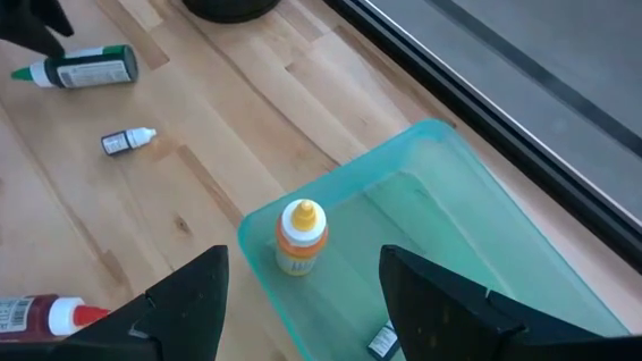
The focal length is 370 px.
Q: If the robot's rightward approach in the camera view was meant to end in line with the small white bottle at column 126, row 140, which error did it make, stopped short or overshot?
A: Overshot
Q: Which way should the gripper drift, left or right, to steer clear of the small white bottle at column 126, row 140?
A: Right
